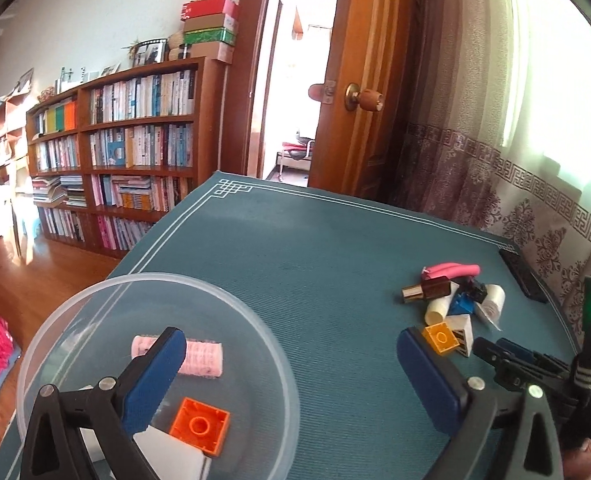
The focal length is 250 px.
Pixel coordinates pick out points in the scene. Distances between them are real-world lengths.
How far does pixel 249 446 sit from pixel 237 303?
0.113m

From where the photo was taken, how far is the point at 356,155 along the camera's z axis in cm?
66.4

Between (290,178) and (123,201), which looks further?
(290,178)

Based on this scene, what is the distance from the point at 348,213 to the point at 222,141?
0.938m

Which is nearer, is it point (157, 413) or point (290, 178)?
point (157, 413)

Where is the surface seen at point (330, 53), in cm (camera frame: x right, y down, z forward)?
(7.4, -39.5, 42.3)

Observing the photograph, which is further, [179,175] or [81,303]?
[179,175]

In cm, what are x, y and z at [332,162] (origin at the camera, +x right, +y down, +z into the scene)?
(8.7, -18.2, 56.7)

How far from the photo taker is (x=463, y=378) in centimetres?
6.2

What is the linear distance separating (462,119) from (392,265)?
1.579 feet

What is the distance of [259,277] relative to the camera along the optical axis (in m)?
0.276

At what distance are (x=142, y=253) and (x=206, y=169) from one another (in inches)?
35.12

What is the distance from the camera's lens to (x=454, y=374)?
65 millimetres

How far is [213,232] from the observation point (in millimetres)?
337

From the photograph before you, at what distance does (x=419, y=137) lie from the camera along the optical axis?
2.398 ft

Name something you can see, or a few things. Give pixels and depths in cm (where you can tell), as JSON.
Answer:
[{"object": "pink roller", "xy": [204, 356], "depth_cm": 15.9}, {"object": "bookshelf", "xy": [132, 149], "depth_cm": 101.8}, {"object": "orange brick", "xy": [200, 426], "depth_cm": 11.7}, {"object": "clear plastic bowl", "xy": [255, 317]}, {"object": "white block", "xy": [173, 460]}]

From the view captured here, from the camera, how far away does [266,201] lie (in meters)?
0.443

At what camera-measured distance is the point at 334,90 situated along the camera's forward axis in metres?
0.459
